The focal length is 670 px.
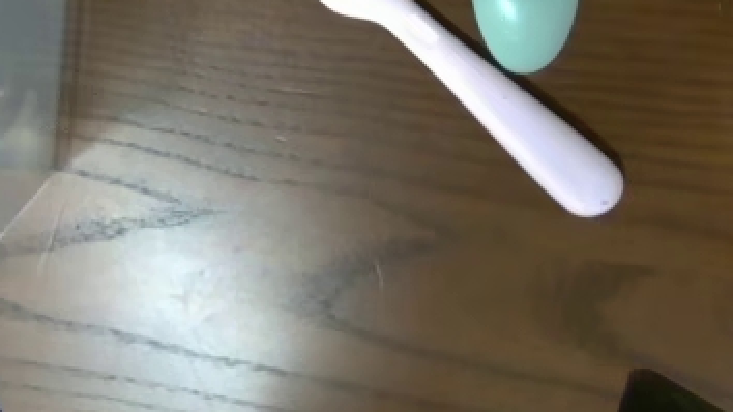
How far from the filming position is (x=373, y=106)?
0.759ft

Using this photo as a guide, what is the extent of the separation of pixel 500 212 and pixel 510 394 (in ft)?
0.260

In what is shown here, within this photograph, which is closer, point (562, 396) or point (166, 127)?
point (166, 127)

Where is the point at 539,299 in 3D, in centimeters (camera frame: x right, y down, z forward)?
(6.4, 3.5, 26.3)

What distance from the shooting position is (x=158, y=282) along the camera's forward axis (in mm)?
253

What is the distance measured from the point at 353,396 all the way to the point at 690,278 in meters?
0.135

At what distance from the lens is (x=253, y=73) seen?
22.5 cm

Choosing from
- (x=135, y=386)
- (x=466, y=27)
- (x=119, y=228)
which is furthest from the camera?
(x=135, y=386)

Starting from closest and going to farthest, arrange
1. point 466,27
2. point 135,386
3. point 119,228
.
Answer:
1. point 466,27
2. point 119,228
3. point 135,386

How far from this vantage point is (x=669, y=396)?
0.291ft

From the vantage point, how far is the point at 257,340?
0.264 meters

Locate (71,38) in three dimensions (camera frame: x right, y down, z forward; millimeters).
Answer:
(-100, -57, 217)

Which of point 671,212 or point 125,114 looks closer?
point 125,114

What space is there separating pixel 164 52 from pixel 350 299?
114 millimetres

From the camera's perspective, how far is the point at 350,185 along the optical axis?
242 mm

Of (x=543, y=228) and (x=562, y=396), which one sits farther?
(x=562, y=396)

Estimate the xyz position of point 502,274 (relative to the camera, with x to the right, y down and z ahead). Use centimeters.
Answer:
(4.9, 2.5, 25.8)

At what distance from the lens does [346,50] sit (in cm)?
22.3

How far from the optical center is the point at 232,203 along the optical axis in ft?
0.795

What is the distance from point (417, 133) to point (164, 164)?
0.090 metres

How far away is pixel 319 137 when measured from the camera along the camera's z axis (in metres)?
0.234

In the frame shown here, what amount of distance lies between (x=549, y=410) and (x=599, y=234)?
3.08 inches

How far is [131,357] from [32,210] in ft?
0.233
